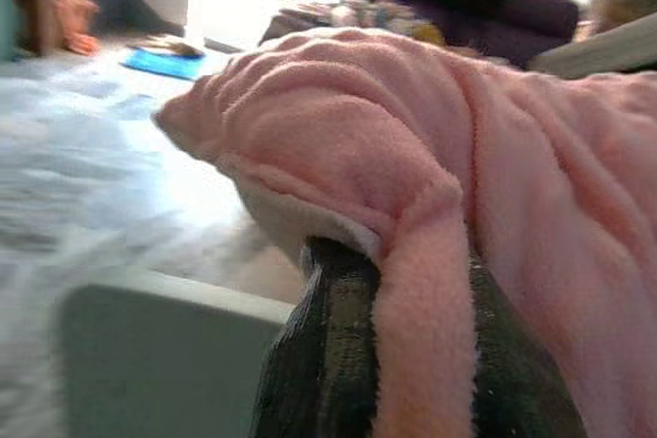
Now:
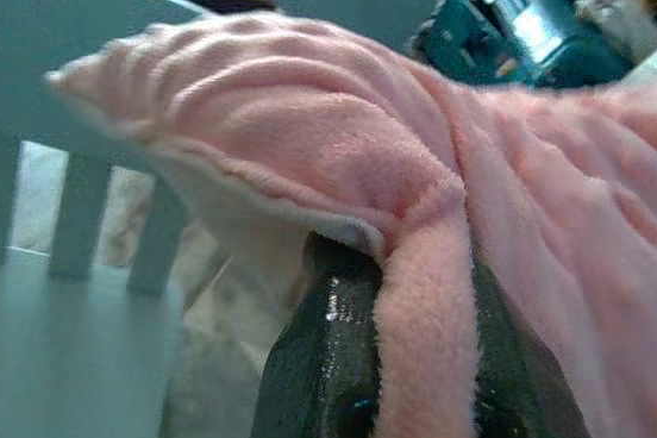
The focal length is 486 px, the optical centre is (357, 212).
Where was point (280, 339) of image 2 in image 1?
on the gripper
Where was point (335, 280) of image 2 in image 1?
on the gripper
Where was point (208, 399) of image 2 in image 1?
out of view
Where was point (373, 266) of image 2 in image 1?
on the gripper
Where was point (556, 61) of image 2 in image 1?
out of view
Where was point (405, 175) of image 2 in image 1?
moved
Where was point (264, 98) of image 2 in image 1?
moved
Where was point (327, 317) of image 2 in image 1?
on the gripper
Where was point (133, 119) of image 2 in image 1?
moved
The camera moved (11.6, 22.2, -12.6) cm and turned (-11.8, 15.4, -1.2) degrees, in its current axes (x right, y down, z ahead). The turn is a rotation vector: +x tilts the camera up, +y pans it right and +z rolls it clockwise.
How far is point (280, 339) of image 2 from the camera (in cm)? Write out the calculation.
In image 1: it moves with the camera, so can't triangulate
Estimated depth ≈ 7.0 cm
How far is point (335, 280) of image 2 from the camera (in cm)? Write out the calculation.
In image 1: it moves with the camera, so can't triangulate
Estimated depth ≈ 6.9 cm
